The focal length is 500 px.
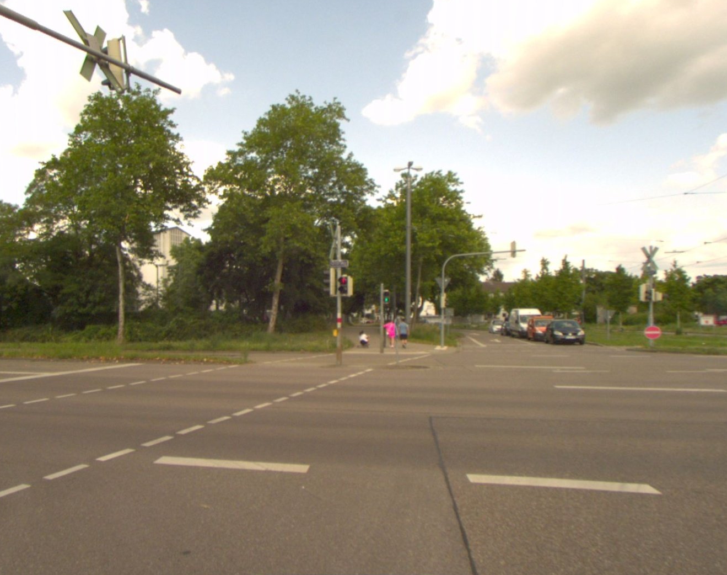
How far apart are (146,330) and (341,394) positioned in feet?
76.8

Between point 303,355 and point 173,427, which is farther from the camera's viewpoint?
point 303,355

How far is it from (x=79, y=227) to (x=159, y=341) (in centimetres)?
912

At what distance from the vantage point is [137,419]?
24.9ft

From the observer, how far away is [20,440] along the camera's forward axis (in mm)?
6022

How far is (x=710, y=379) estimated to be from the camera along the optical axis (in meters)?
14.5

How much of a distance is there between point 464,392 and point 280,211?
18.9 metres

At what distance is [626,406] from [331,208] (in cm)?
2123

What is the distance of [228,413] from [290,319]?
30558 millimetres

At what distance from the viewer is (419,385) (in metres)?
12.2

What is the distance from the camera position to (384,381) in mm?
12943

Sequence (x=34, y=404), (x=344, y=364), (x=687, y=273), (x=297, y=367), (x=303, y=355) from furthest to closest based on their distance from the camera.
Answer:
1. (x=687, y=273)
2. (x=303, y=355)
3. (x=344, y=364)
4. (x=297, y=367)
5. (x=34, y=404)

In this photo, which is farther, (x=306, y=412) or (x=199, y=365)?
(x=199, y=365)

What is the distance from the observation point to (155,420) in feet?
24.7

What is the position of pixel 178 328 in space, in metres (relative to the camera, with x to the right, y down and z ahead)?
(-12.00, 2.54, 30.59)

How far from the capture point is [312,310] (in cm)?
4202

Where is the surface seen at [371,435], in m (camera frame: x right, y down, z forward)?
(0.05, 2.06, 7.07)

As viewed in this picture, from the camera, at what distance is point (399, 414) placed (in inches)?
340

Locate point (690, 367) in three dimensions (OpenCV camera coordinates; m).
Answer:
(9.78, 2.58, 17.92)

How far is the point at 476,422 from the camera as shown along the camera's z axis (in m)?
8.04

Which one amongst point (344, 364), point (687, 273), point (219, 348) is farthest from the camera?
point (687, 273)

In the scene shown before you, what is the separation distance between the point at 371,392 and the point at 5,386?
880cm

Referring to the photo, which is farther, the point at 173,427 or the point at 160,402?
the point at 160,402
